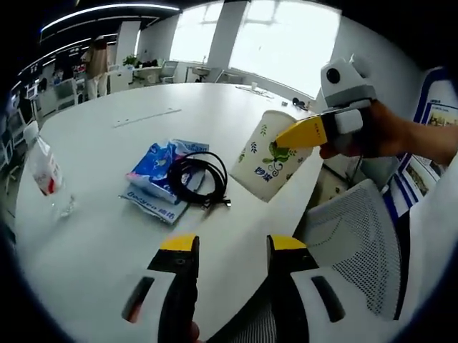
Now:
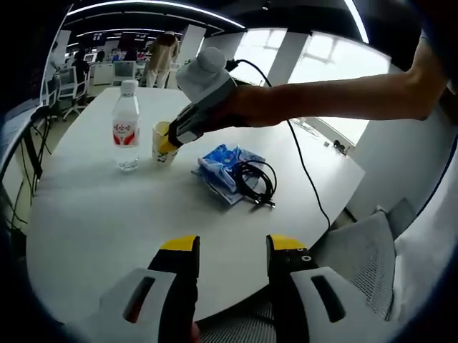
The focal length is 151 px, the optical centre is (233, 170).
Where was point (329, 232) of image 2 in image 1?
[308, 211]
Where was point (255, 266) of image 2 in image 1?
[224, 291]
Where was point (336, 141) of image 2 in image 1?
[295, 99]
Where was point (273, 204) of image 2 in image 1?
[228, 202]
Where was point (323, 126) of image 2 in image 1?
[277, 86]
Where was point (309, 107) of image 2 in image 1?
moved
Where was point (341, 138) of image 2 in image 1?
[299, 95]
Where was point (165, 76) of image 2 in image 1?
[105, 80]
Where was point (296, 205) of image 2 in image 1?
hidden
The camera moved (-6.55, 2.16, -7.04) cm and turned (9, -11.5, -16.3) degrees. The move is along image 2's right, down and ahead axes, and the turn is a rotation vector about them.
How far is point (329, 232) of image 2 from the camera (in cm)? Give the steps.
Match in image 1: (308, 211)
Lens distortion: too large to triangulate
Depth by eye ≈ 30.5 cm
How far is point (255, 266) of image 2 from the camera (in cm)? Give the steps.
Match in image 1: (224, 291)
Lens distortion: too large to triangulate
Depth by eye ≈ 19.7 cm
